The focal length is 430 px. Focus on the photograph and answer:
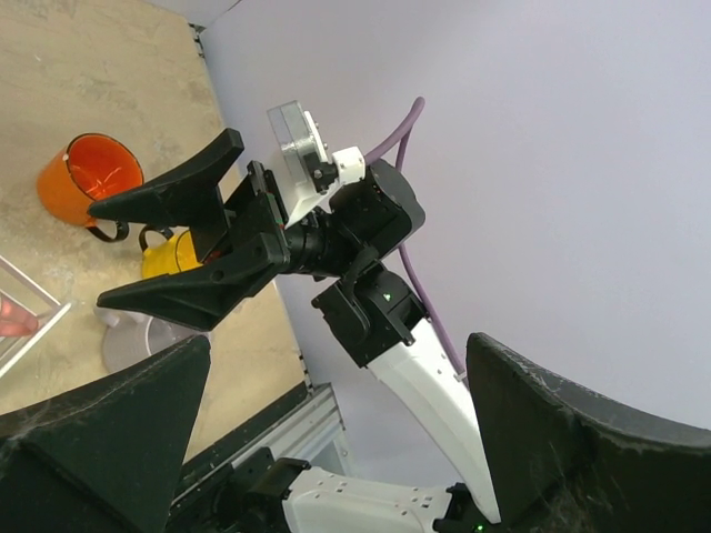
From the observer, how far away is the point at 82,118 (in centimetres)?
57.3

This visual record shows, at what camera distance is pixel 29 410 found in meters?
0.084

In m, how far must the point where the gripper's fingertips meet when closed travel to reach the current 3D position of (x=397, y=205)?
0.213

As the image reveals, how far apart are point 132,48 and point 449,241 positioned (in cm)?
58.1

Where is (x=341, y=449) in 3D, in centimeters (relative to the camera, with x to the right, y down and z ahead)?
(-3.8, 35.0, 84.2)

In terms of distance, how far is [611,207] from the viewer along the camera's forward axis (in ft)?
1.852

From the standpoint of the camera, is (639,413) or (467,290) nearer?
(639,413)

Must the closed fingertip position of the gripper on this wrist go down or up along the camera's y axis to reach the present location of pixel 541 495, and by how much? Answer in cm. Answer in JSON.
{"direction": "down", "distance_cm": 2.2}

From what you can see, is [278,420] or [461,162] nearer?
[461,162]

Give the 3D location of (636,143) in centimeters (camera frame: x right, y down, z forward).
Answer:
(34.5, -15.9, 53.7)

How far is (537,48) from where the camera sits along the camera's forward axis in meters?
0.574

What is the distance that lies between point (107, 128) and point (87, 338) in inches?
11.64

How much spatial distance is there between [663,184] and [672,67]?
0.136m

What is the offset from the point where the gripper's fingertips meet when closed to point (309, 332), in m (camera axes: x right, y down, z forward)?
(-0.093, 0.097, 0.696)

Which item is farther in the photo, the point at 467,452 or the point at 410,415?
the point at 410,415

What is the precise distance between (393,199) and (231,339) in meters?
0.454

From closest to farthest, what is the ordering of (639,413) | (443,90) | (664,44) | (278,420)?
1. (639,413)
2. (664,44)
3. (443,90)
4. (278,420)

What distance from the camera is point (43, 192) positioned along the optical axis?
0.494 m

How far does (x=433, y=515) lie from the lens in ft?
1.412

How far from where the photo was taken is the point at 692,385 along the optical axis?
55.6 cm

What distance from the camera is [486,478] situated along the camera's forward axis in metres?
0.374

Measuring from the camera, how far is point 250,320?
0.739 m

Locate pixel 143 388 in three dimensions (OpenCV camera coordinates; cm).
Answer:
(-5.2, 2.8, 10.2)

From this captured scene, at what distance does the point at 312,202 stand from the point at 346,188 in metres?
0.060

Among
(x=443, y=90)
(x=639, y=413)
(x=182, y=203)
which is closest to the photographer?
(x=639, y=413)

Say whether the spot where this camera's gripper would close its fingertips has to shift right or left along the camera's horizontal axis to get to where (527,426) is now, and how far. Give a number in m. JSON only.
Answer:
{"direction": "right", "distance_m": 0.045}

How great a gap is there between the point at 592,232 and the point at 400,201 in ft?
1.198
